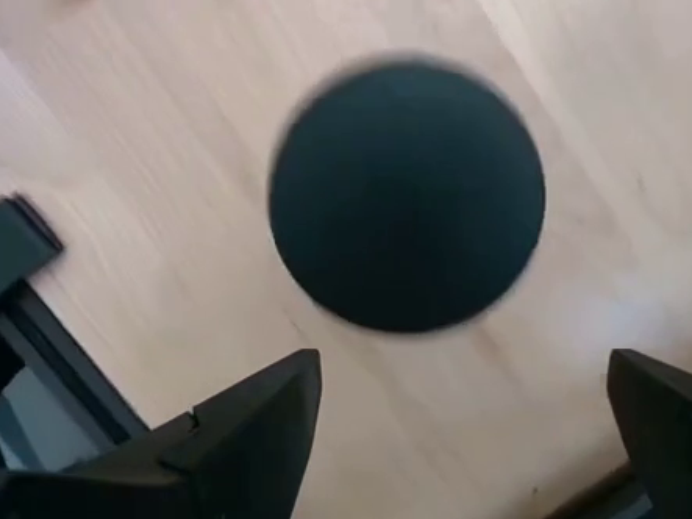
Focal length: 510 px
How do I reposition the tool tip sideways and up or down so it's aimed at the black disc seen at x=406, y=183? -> Left: 1.2 cm and up: 4.1 cm.
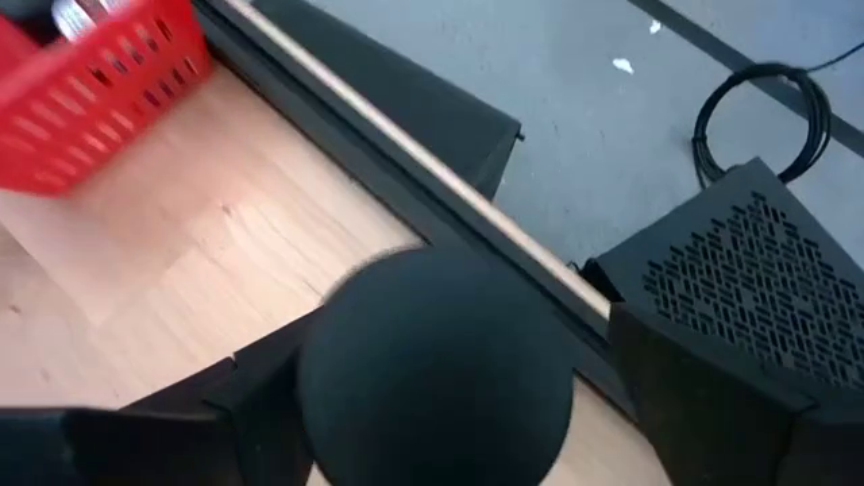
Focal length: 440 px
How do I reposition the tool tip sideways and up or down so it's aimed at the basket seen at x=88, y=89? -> Left: 13.1 cm and up: 5.3 cm.
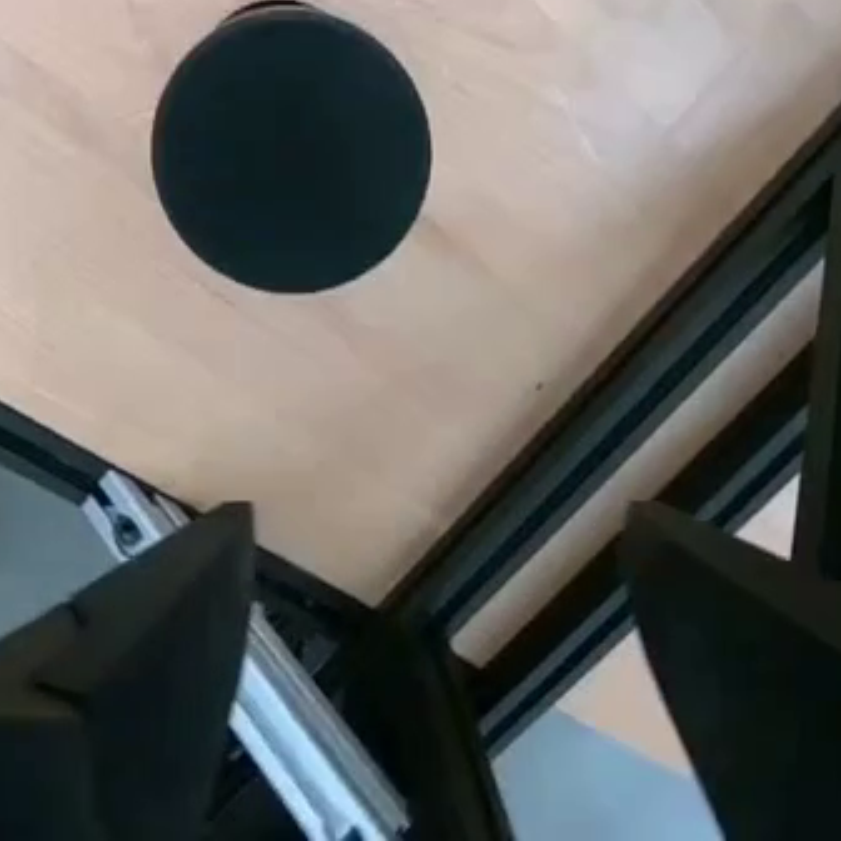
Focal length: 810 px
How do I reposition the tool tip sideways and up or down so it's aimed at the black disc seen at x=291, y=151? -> Left: 2.2 cm and up: 4.6 cm.
